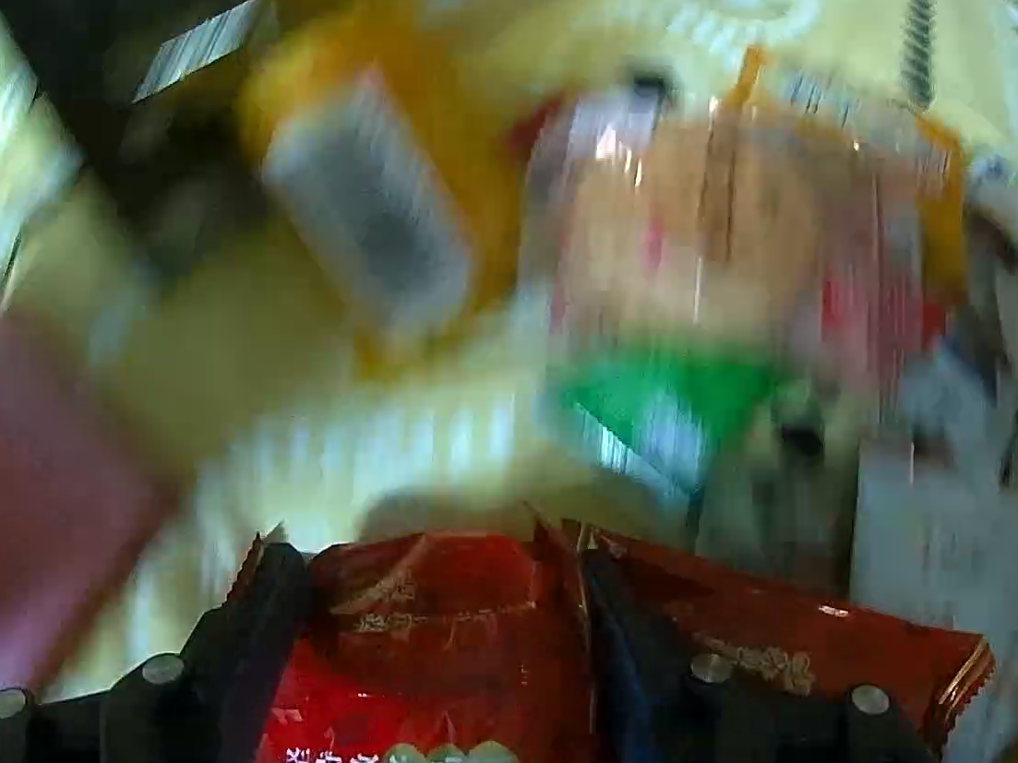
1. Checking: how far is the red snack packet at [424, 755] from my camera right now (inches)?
Looks like 3.0 inches.
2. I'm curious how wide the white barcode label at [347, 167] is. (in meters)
About 0.027 meters.
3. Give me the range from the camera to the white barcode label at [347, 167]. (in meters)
That's 0.094 meters.
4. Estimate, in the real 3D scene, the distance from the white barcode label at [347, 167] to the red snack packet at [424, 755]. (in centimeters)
Close to 10.0 centimeters.
